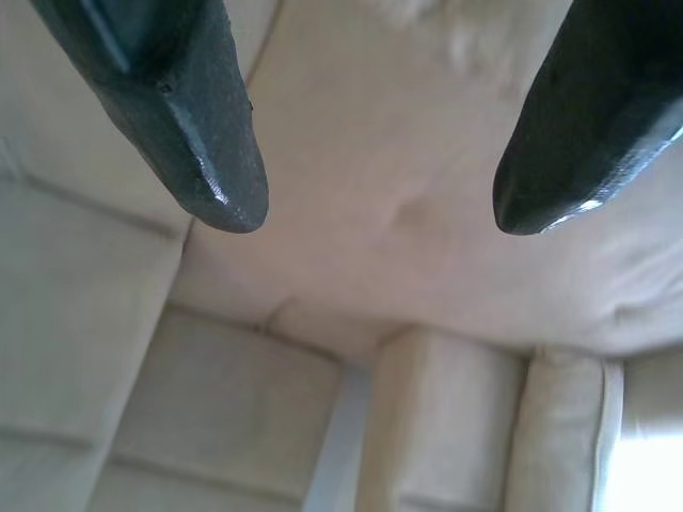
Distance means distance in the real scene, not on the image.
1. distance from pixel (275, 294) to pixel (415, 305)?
Around 31.9 cm.
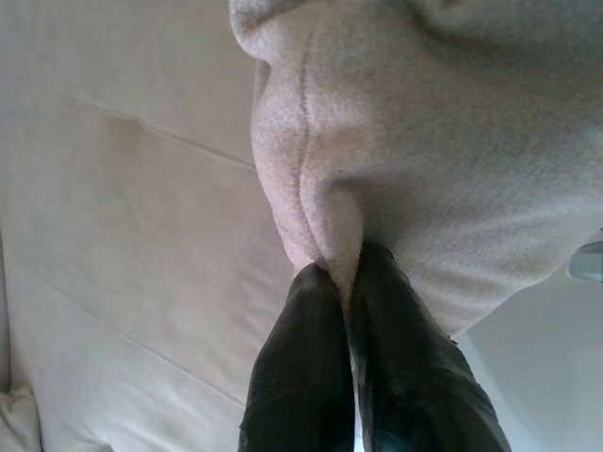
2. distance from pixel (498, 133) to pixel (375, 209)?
Around 2.7 cm.
